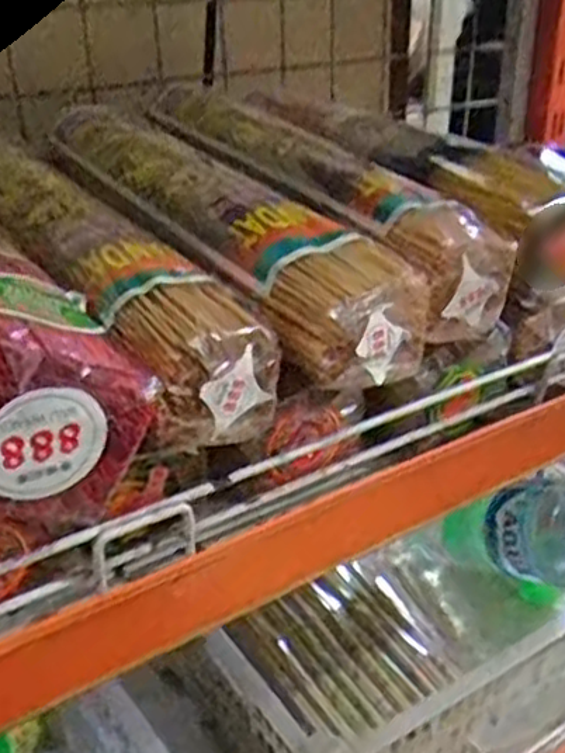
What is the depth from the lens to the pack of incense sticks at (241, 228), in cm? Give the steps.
Edge pixels: (74, 107), (415, 372)
Physical span across the view ≈ 21.4 cm
Span in pixels = sqrt((415 - 74)^2 + (372 - 107)^2) = 432 px
Focal length ≈ 860 px
Depth = focal length * physical span / span in pixels = 860 * 21.4 / 432 = 42.6 cm
